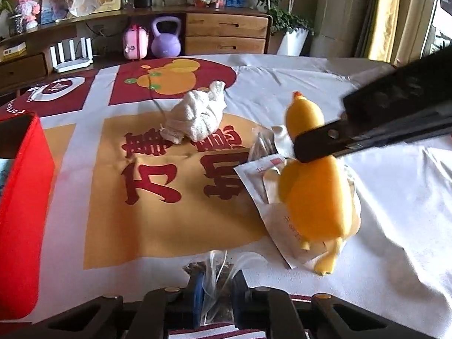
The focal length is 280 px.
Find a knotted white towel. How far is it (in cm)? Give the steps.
Location: (197, 120)
Endpoints: (181, 100), (216, 131)
Span in pixels = sqrt((216 - 181)**2 + (131 - 100)**2) = 47 px
Physical span ~ 5.1 cm
Distance = focal length * physical span / span in pixels = 280 * 5.1 / 47 = 30.4 cm
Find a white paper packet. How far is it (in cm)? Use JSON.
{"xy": [267, 200], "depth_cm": 22.4}
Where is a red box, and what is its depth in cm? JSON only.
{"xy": [15, 204], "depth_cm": 15.5}
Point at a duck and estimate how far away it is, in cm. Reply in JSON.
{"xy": [315, 200], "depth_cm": 16.4}
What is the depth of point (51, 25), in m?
1.20
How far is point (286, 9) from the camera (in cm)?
146.6
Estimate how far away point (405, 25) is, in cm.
117.6
